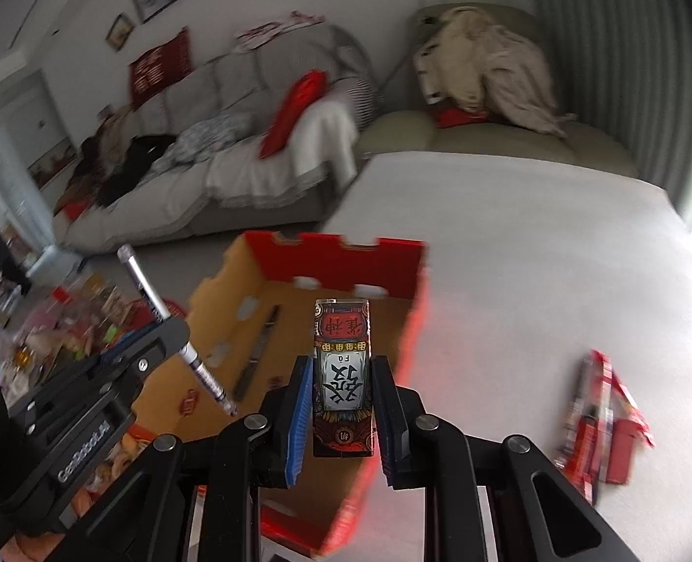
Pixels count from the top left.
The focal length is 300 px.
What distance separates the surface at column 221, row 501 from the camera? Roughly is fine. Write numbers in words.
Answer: Forty-seven millimetres
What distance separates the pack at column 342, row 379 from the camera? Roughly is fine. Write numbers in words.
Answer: One hundred eleven millimetres
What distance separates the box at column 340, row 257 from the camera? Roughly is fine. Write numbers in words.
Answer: Three hundred thirty-eight millimetres
